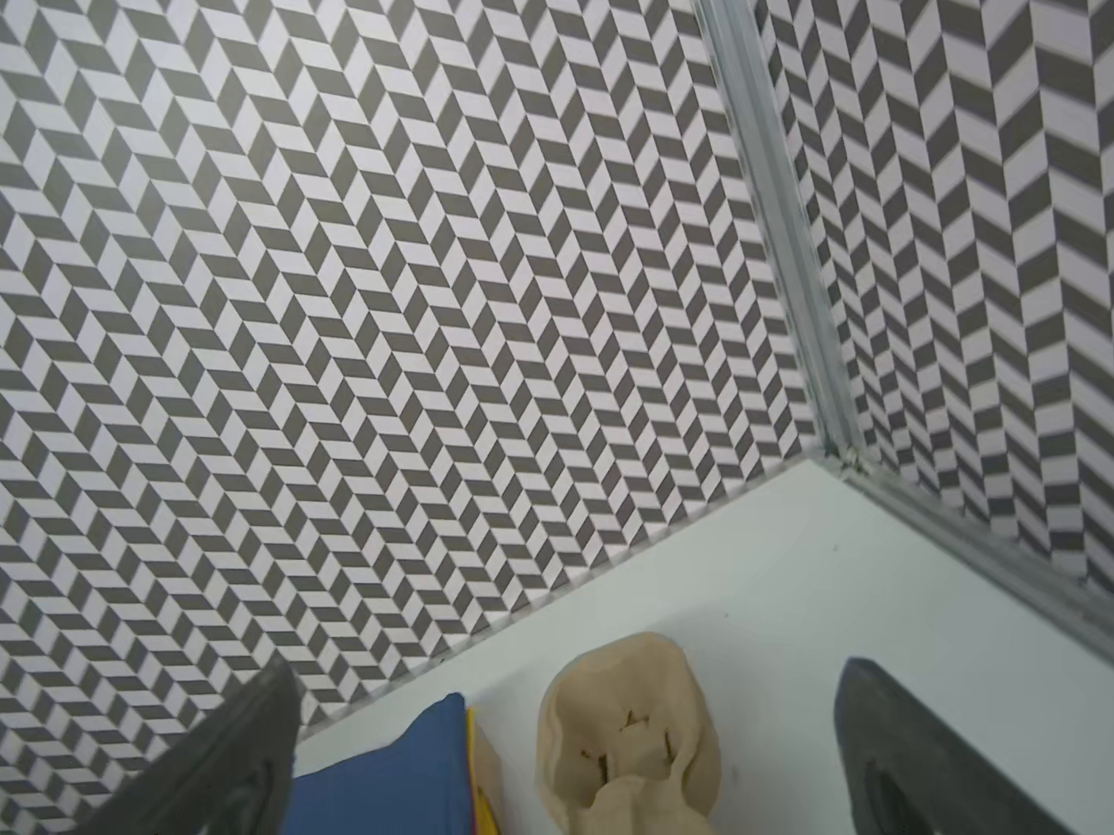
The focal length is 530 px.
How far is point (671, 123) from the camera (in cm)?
49.5
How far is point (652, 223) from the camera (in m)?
0.513
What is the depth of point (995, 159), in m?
0.302
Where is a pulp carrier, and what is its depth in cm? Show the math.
Pixel: (629, 735)
Edges: (537, 733), (716, 733)
Apparent size = 716 - 537 = 179 px
Real size ≈ 10.7 cm
Distance from the camera = focal length * real size / apparent size = 530 * 10.7 / 179 = 31.7 cm
